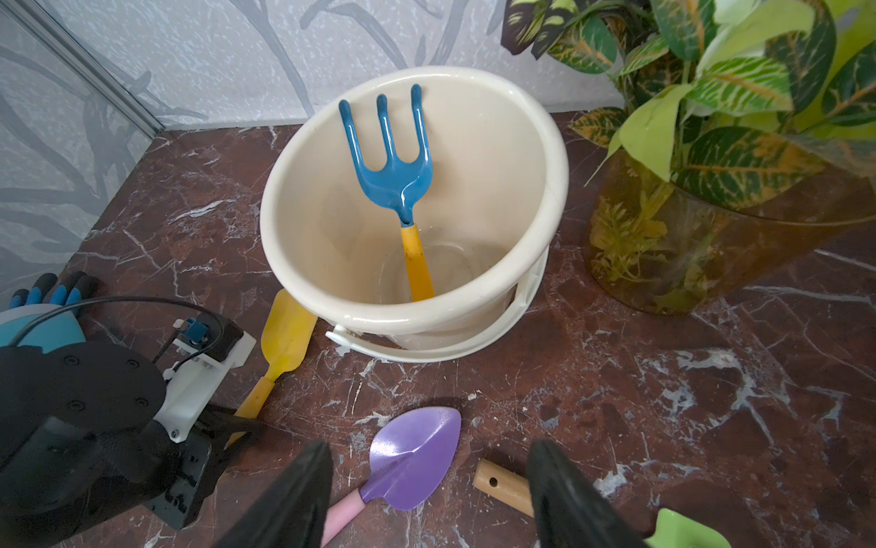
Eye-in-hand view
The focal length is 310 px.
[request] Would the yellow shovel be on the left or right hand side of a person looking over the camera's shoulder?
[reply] left
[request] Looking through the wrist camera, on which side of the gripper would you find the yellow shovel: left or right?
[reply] left
